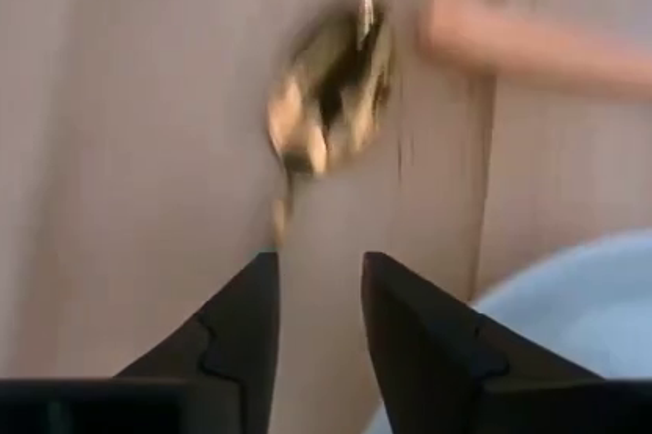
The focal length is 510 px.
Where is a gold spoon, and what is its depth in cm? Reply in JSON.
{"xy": [326, 105], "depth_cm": 14.9}
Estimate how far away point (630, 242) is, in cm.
15.0
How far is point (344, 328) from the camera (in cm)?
15.7
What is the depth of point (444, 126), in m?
0.170
